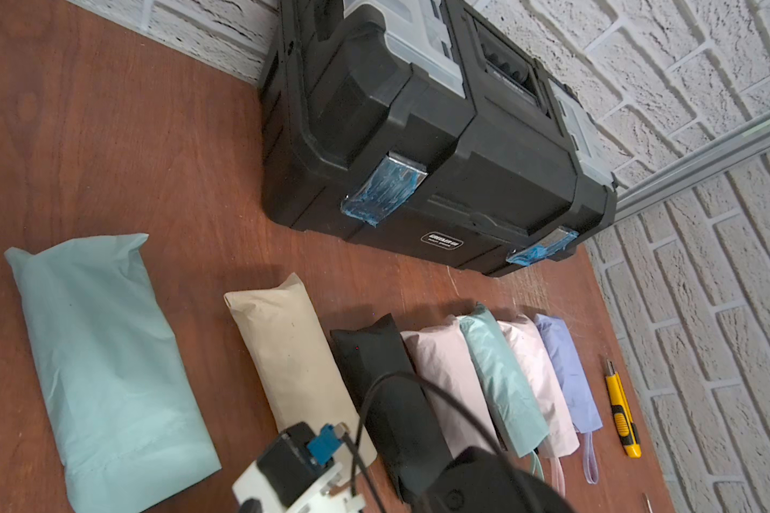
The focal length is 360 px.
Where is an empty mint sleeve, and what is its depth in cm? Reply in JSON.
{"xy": [103, 372], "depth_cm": 23.2}
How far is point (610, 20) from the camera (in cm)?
44.3
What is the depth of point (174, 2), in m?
0.376
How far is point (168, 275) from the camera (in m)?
0.302
